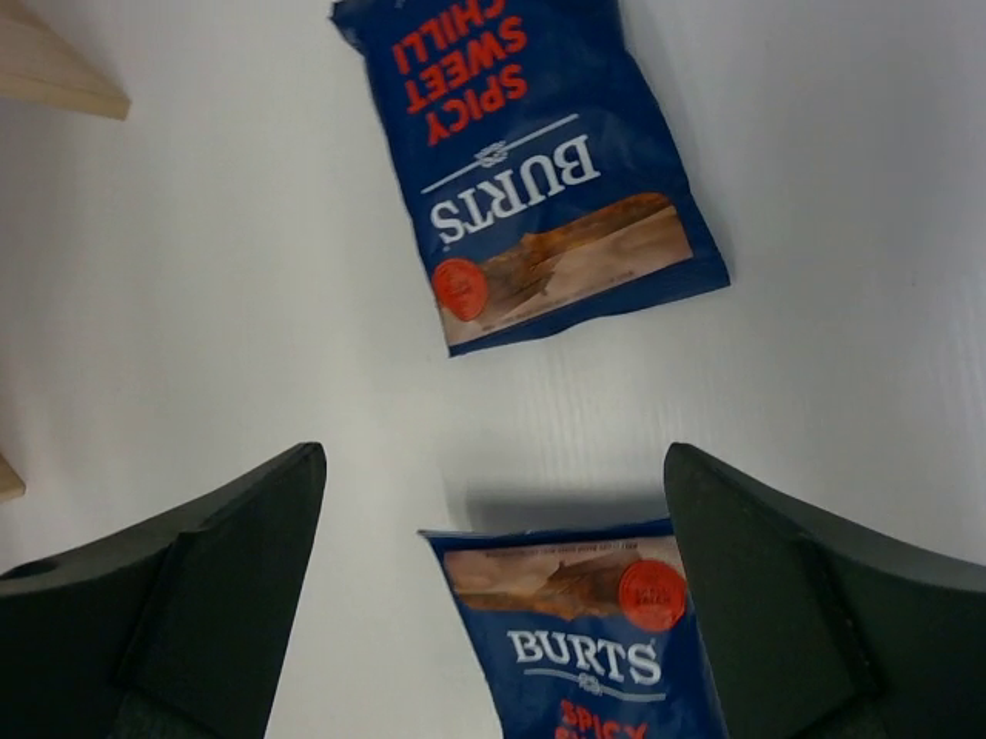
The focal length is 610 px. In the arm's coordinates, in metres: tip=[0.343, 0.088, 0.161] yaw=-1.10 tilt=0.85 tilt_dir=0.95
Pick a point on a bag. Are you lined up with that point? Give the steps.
Bag: at (556, 216)
Spot straight below the gripper: (641, 377)
Gap right in the picture ~ -0.031 m
Gap up in the picture ~ 0.071 m
Picture right, in the arm's axes = (cos(yaw), sin(yaw)) = (cos(-1.10), sin(-1.10)) = (0.454, -0.891)
Picture up, in the arm's axes = (-sin(yaw), cos(yaw)) = (0.891, 0.454)
Move = gap right * picture right + gap up * picture up = -0.031 * (0.454, -0.891) + 0.071 * (0.891, 0.454) = (0.049, 0.060) m
Target = tip + move = (0.343, 0.088) + (0.049, 0.060) = (0.392, 0.148) m
Distance to move = sqrt(0.049**2 + 0.060**2) = 0.077 m
Lined up (within 0.02 m)? 0.077 >= 0.02, so no
